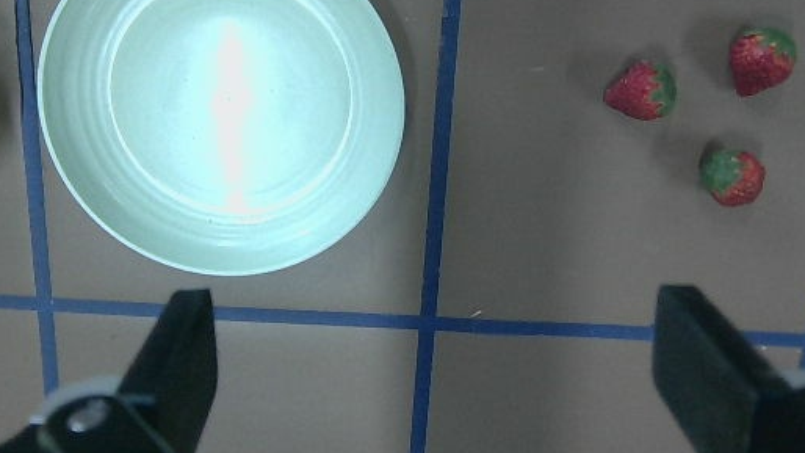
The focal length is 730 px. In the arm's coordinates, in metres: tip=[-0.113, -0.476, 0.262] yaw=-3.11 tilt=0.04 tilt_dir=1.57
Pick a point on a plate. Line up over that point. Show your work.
Plate: pixel (220, 80)
Going straight down, the gripper lands at: (411, 77)
Error right in the picture ≈ -0.107 m
Error up in the picture ≈ 0.001 m
Picture right, in the arm's axes = (cos(yaw), sin(yaw)) = (cos(-3.11), sin(-3.11)) = (-1.000, -0.032)
Picture up, in the arm's axes = (-sin(yaw), cos(yaw)) = (0.032, -1.000)
Move = error right × picture right + error up × picture up = -0.107 × (-1.000, -0.032) + 0.001 × (0.032, -1.000) = (0.107, 0.002) m
Goal = tip + move = (-0.113, -0.476) + (0.107, 0.002) = (-0.006, -0.474) m
Length of the move = √(0.107² + 0.002²) = 0.107 m
Already lined up (within 0.02 m)? 0.107 ≥ 0.02, so no
